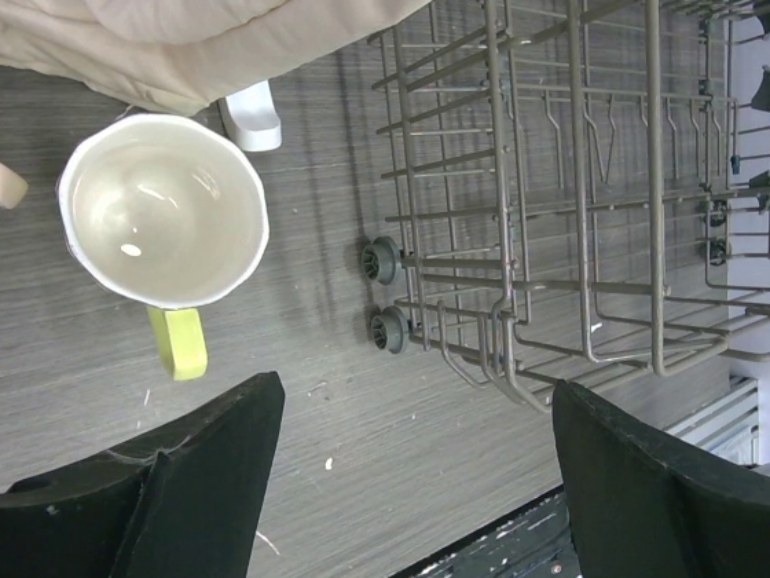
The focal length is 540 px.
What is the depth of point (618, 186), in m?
0.56
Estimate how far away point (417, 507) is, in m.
0.46
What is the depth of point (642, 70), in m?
0.57
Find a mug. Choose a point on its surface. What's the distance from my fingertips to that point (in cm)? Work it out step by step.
Where the fingertips would meet: at (415, 385), depth ≈ 14.9 cm
Mug: at (162, 198), depth ≈ 31.1 cm
Forward = object depth - fingertip depth = 31.1 - 14.9 = 16.2 cm
Right of the fingertips ≈ -14.9 cm
Down from the fingertips ≈ -9.0 cm
Distance = sqrt(forward^2 + right^2 + down^2) = sqrt(16.2^2 + (-14.9)^2 + (-9.0)^2) = 23.8 cm
